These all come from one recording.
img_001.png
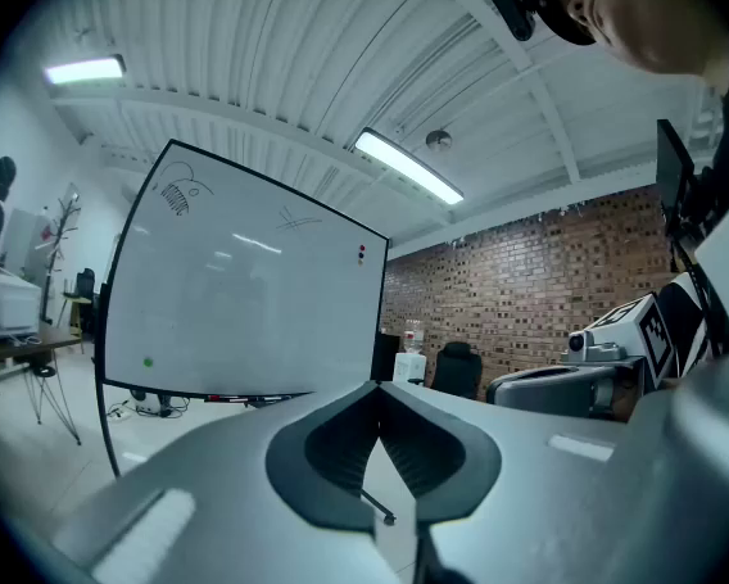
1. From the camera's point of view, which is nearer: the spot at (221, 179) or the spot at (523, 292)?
The spot at (221, 179)
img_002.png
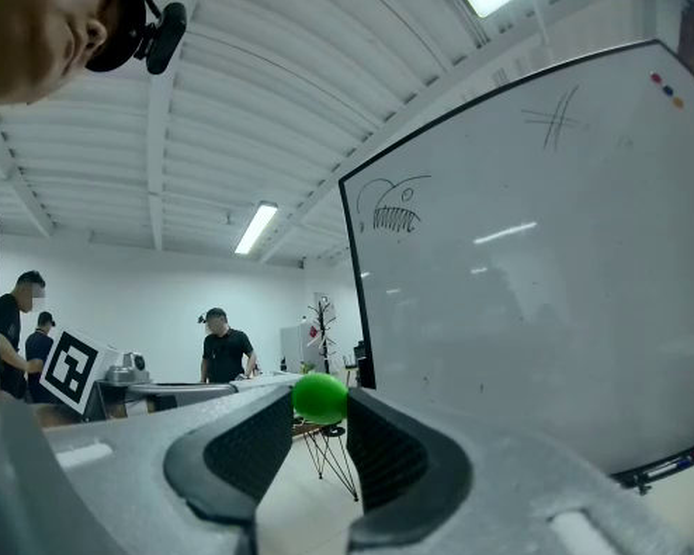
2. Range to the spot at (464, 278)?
424 mm
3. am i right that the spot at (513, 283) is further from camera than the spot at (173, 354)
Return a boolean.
False
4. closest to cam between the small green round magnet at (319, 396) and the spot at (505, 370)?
The small green round magnet at (319, 396)
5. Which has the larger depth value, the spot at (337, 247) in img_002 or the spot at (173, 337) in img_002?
The spot at (337, 247) in img_002
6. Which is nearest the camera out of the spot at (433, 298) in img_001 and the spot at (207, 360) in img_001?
The spot at (207, 360) in img_001
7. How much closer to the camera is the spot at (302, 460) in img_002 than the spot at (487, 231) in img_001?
407 mm
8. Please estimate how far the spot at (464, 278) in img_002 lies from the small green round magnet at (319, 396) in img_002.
422 mm
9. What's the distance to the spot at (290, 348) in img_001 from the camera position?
778 mm
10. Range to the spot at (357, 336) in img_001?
1003 mm
